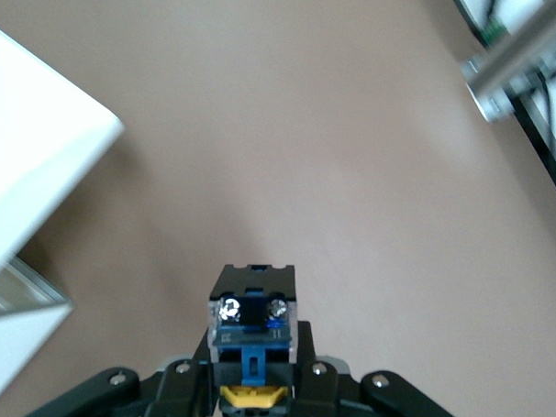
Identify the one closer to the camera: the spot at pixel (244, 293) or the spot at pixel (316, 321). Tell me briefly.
The spot at pixel (244, 293), I think.
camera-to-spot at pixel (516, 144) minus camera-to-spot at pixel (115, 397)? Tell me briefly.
Looks like 337 mm.
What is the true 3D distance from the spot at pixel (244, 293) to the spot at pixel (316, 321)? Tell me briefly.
About 316 mm, straight-line.
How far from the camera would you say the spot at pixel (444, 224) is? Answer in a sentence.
That's 428 mm.
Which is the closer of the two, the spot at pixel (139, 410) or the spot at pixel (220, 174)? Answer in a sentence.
Pretty sure it's the spot at pixel (139, 410).
